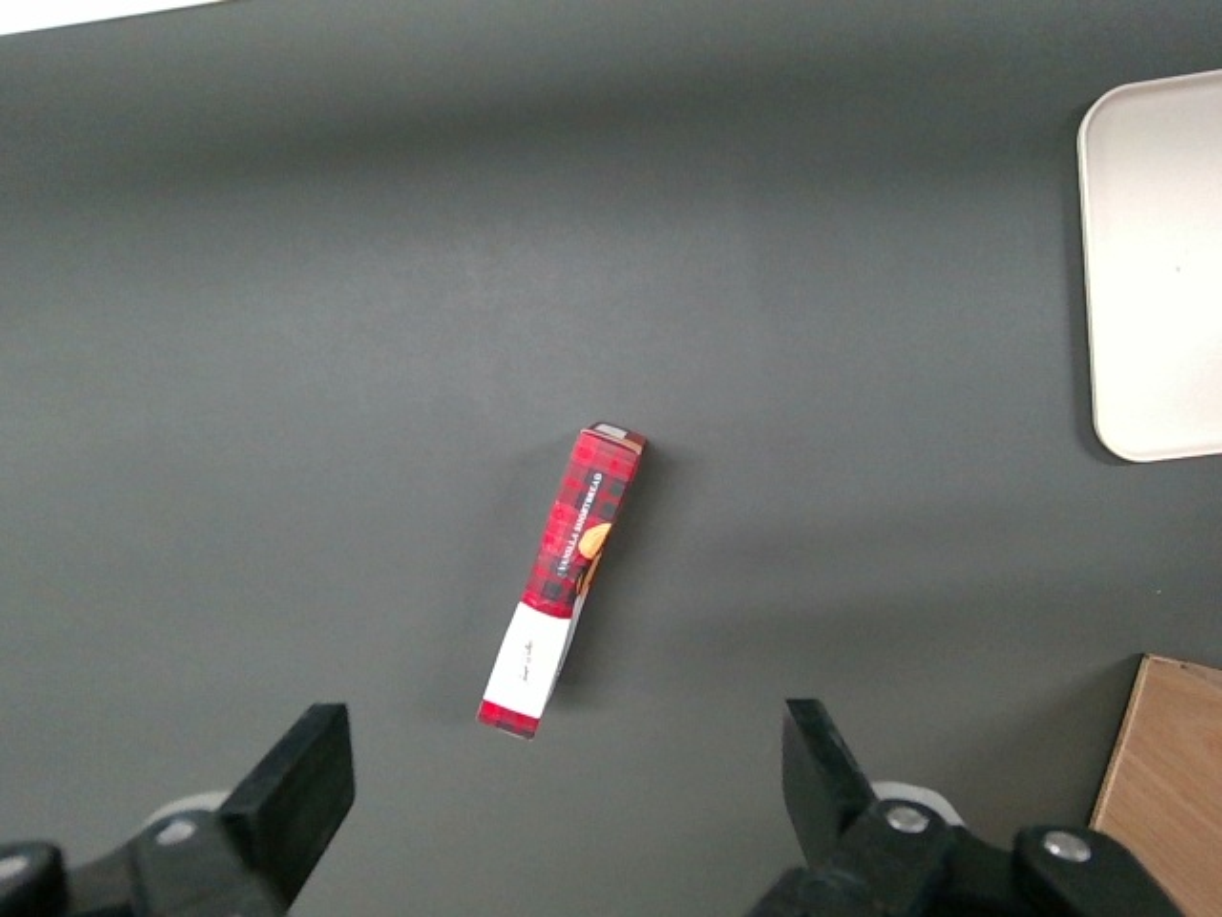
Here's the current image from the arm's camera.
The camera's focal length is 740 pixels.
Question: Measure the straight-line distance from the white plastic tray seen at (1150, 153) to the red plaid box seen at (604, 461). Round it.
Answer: 44 cm

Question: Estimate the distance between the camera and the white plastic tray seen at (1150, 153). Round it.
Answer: 52 cm

